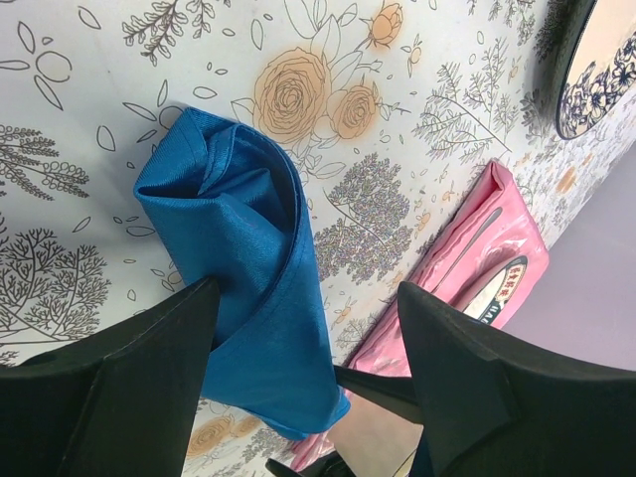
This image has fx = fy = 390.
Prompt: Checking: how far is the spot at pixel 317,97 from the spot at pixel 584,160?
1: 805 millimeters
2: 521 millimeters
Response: 2

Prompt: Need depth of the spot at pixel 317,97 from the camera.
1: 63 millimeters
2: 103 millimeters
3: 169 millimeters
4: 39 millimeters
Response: 3

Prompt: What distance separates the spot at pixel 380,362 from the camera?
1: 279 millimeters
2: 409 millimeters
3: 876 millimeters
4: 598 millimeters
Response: 2

